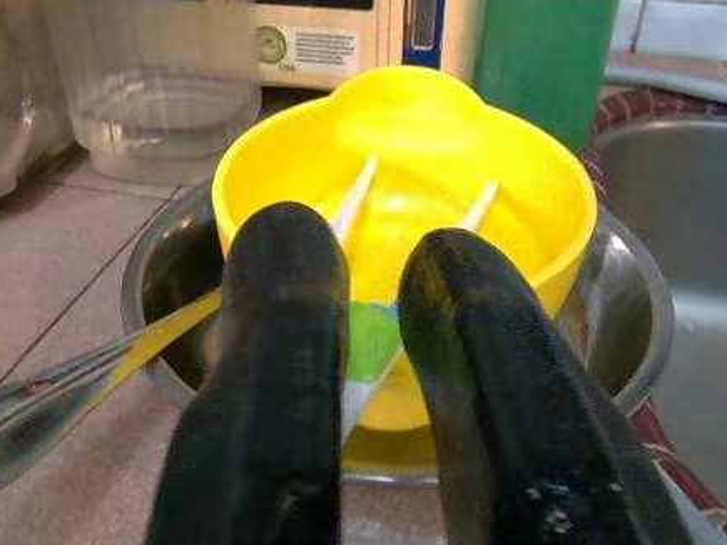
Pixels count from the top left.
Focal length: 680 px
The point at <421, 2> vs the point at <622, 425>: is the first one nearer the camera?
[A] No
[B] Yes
[A]
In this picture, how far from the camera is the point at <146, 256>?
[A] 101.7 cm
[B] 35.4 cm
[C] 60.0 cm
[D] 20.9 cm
[D]
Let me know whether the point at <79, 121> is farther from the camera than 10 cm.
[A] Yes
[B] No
[A]
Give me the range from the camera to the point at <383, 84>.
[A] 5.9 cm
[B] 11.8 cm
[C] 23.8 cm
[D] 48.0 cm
[C]
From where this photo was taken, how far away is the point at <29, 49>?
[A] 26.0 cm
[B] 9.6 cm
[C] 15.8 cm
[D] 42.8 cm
[A]
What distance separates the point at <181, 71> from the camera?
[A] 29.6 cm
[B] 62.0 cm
[A]
